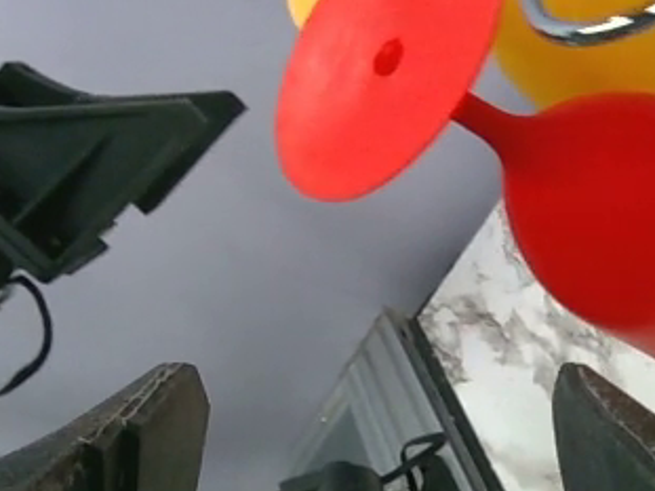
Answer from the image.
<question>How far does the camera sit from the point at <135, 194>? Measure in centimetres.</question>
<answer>33</answer>
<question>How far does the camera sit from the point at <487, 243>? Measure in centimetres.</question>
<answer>74</answer>
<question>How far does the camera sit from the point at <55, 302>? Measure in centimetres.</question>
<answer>77</answer>
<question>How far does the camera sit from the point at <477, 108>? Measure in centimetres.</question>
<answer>22</answer>
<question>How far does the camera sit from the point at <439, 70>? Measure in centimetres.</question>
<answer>17</answer>
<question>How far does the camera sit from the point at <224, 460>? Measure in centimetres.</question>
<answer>91</answer>
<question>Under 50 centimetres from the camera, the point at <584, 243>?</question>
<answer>Yes</answer>
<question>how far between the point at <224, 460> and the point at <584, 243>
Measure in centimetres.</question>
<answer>73</answer>
